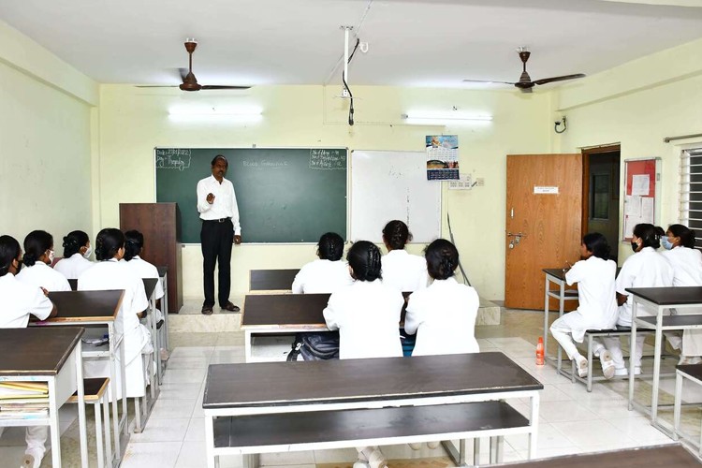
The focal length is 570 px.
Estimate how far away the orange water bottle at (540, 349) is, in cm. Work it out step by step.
Opposite edges: (540, 337), (540, 365)
Physical size ≈ 24.7 cm
Size in the image = 365 − 337 = 28 px
Depth = focal length × physical size ÷ size in the image = 570 × 24.7 ÷ 28 = 502.8 cm
